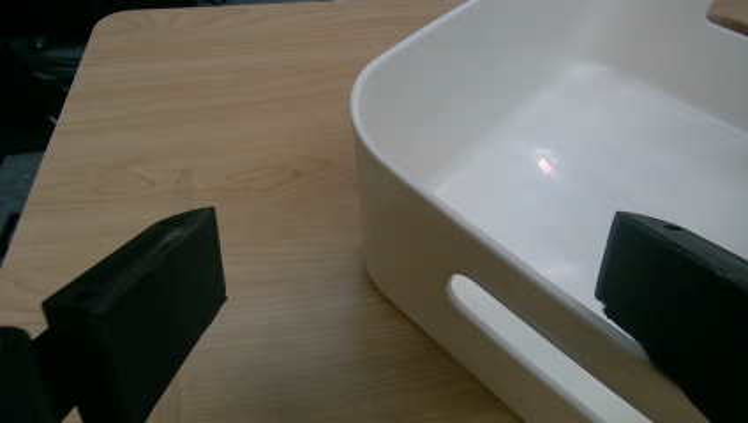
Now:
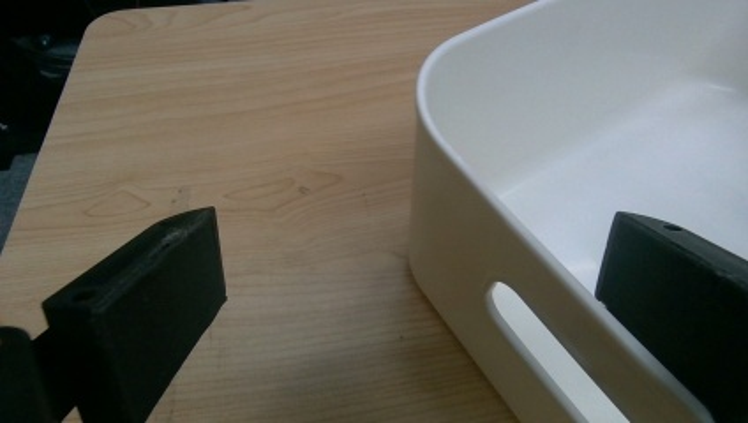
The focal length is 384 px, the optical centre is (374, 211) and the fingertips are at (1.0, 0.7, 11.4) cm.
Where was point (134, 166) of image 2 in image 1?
[141, 150]
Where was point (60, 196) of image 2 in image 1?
[72, 175]
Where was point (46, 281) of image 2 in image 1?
[60, 248]
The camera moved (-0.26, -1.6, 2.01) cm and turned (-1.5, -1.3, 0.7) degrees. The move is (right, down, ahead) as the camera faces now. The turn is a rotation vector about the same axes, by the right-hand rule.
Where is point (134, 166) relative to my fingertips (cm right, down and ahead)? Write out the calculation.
Same point in image 1: (141, 150)
Lens distortion: small
With the camera's turn undone = (141, 150) rotated by (1.5, 1.3, -0.7) degrees = (151, 143)
Parallax in y = 143 − 166 = -23 px
Pixels from centre = 143 − 211 = -68 px
Depth = (focal length × move down − pixels from centre × move ahead) / parallax = (384 × (-1.6) − (-68) × 2.01) / (-23) = (-614.4 − (-136.68)) / (-23) = -477.72 / (-23) = 20.8 cm
Right of the camera = (x − centre x) × depth / focal length = (134 − 374) × 20.8 / 384 = -13.0 cm
Down from the camera = (y − centre y) × depth / focal length = (166 − 211) × 20.8 / 384 = -2.4 cm
From the fingertips = (right, down, depth) − fingertips = (-13.0, -2.4, 20.8) − (1.0, 0.7, 11.4) = (-14.0, -3.1, 9.4) cm
If I closed now, would that point be between the fingertips? no
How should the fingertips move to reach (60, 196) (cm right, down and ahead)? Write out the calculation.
Same point in image 1: (72, 175)
Lens distortion: small
With the camera's turn undone = (72, 175) rotated by (1.5, 1.3, -0.7) degrees = (85, 169)
Parallax in y = 169 − 196 = -27 px
Pixels from centre = 169 − 211 = -42 px
Depth = (focal length × move down − pixels from centre × move ahead) / parallax = (384 × (-1.6) − (-42) × 2.01) / (-27) = (-614.4 − (-84.42)) / (-27) = -529.98 / (-27) = 19.6 cm
Right of the camera ≈ -16.2 cm
Down from the camera ≈ -0.8 cm
From the fingertips = (right, down, depth) − fingertips = (-16.2, -0.8, 19.6) − (1.0, 0.7, 11.4) = (-17.2, -1.5, 8.2) cm
If I closed now, would that point be between the fingertips? no
